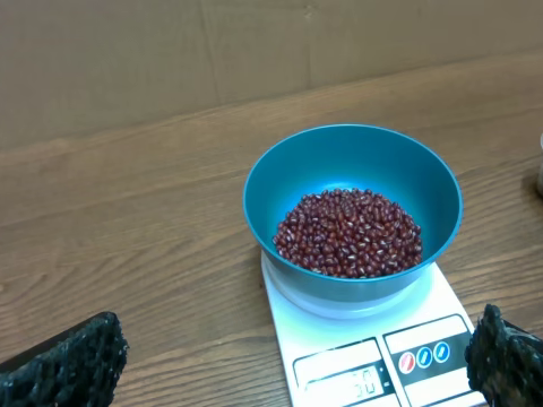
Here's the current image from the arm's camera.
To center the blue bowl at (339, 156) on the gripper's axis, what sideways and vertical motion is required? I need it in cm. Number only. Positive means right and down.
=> (3.5, 4.4)
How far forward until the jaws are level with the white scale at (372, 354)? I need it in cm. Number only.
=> 13.1
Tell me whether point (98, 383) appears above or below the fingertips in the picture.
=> Below
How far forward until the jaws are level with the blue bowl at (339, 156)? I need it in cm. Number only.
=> 27.3
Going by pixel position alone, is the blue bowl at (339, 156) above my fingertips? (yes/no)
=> Yes
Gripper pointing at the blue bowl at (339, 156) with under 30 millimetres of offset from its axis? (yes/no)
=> No
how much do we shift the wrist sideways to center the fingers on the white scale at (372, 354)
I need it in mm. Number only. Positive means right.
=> 53
